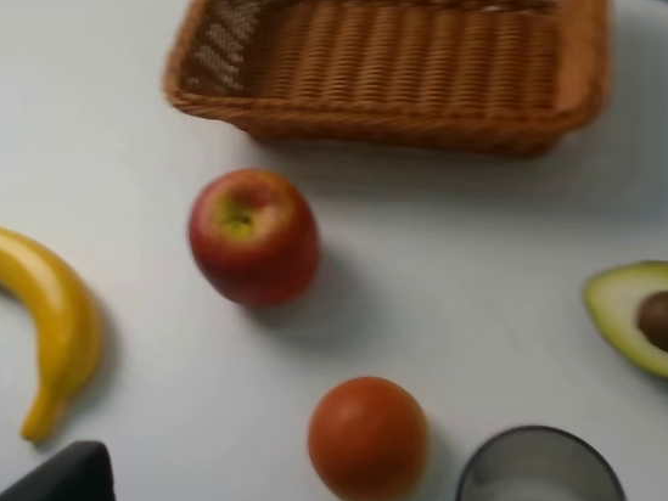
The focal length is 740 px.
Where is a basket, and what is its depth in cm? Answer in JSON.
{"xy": [387, 54], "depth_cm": 55.2}
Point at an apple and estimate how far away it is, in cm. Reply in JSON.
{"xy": [254, 237], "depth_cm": 40.5}
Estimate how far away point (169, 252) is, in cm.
50.4
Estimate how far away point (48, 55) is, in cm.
60.2
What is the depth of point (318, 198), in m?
0.508
